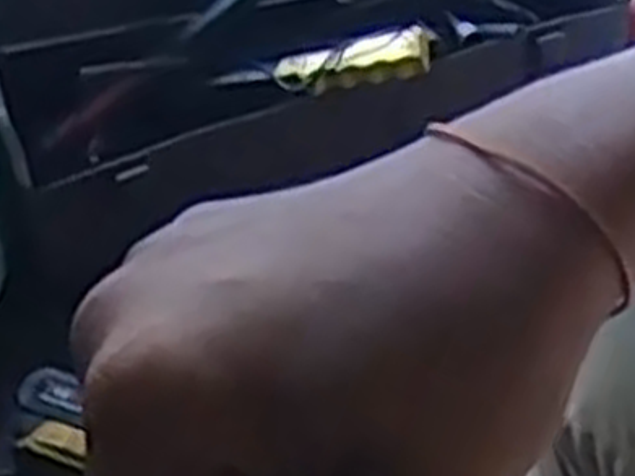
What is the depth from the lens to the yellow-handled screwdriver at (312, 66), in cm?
90.4
